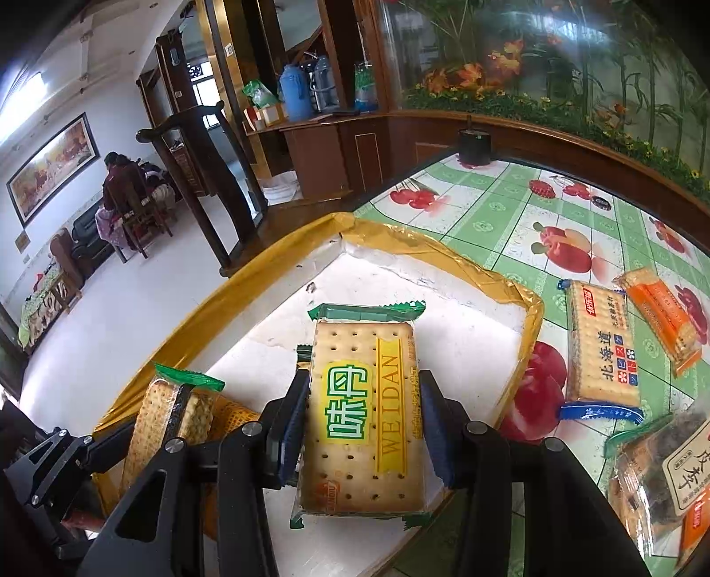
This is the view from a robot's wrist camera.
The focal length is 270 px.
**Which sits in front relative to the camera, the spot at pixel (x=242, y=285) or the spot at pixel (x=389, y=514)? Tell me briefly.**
Going with the spot at pixel (x=389, y=514).

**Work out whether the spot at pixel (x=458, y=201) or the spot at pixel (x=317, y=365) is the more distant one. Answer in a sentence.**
I think the spot at pixel (x=458, y=201).

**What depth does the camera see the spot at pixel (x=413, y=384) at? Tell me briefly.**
Maybe 10.5cm.

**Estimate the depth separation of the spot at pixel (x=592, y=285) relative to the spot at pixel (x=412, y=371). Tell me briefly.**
Around 5.3cm deeper.

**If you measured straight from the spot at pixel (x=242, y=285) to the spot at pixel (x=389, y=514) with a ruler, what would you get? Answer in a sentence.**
It comes to 17.4cm.

